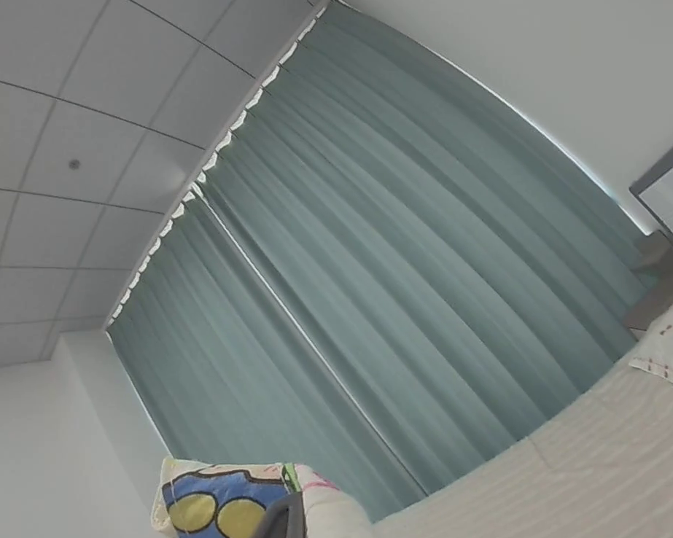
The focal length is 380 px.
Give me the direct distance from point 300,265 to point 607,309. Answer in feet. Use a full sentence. Point 300,265 and point 607,309 sit about 5.3 ft from each other.
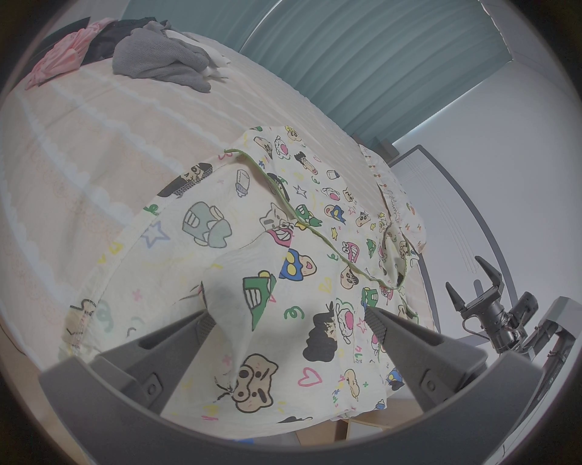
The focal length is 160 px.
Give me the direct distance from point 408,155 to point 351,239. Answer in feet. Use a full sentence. Point 408,155 and point 351,239 sit about 4.6 ft from each other.
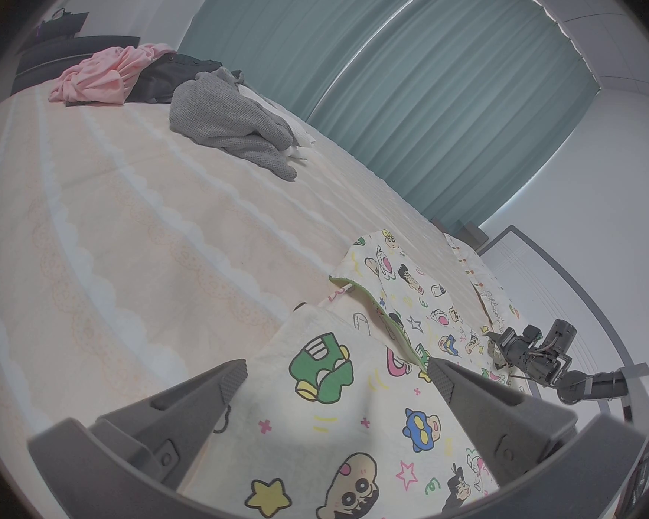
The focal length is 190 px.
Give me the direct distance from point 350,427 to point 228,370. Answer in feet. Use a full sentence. Point 350,427 and point 228,370 sit about 0.3 ft from each other.
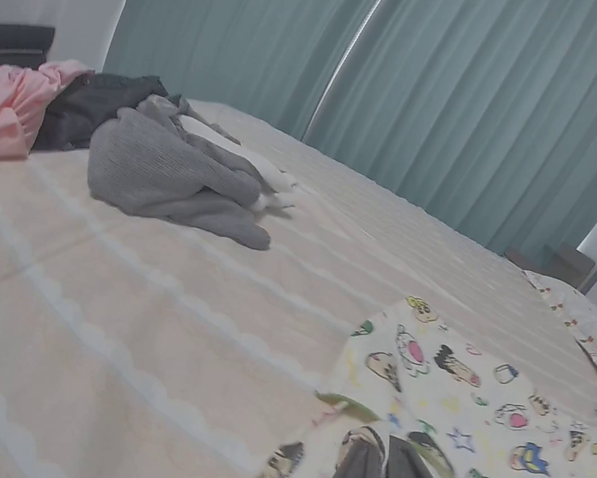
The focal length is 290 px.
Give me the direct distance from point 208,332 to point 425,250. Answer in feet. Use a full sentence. Point 208,332 and point 425,250 sit about 1.8 ft from each other.
